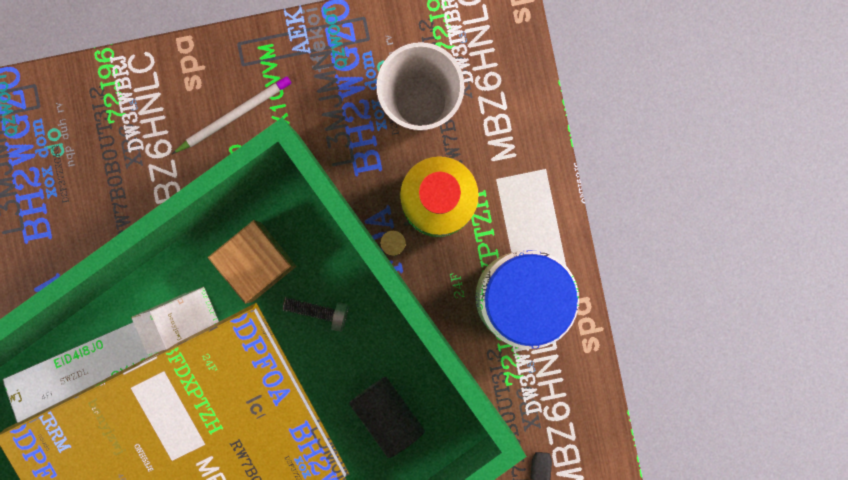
Q1. I'd like to know the distance between the cup seen at (420, 86) and the jar seen at (527, 298).
A1. about 22 centimeters

Q2. I'd like to know the distance between the bottle seen at (439, 196) and the spot at pixel (494, 153).
A2. about 14 centimeters

Q3. I'd like to know the distance between the spot at pixel (510, 455) and the bolt seen at (319, 312).
A3. about 20 centimeters

Q4. I'd like to know the distance between the spot at pixel (447, 192) and the spot at pixel (213, 195).
A4. about 18 centimeters

Q5. I'd like to know the distance between the spot at pixel (740, 21) and the spot at pixel (445, 451).
A5. about 109 centimeters

Q6. Where along the depth axis is the bolt seen at (319, 312), counting from the camera?
A6. about 102 centimeters

